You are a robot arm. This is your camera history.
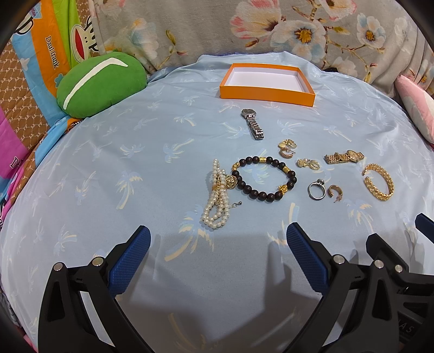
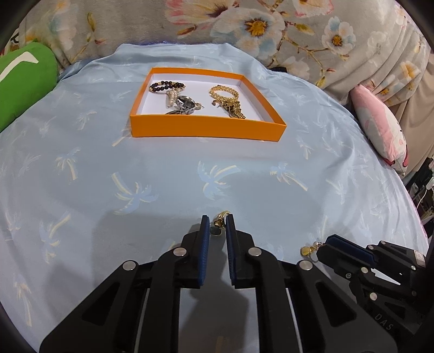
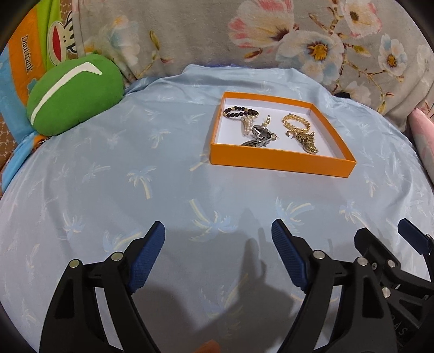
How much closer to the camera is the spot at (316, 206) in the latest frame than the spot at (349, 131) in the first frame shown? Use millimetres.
65 millimetres.
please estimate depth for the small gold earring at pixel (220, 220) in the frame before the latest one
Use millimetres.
135 millimetres.
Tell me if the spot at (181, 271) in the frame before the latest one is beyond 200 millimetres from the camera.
Nope.
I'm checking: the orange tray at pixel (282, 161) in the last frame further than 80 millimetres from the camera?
Yep.
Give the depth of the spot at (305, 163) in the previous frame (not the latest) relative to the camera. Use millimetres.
220 millimetres.
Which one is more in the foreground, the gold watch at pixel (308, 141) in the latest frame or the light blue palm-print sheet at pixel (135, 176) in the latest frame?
The light blue palm-print sheet.
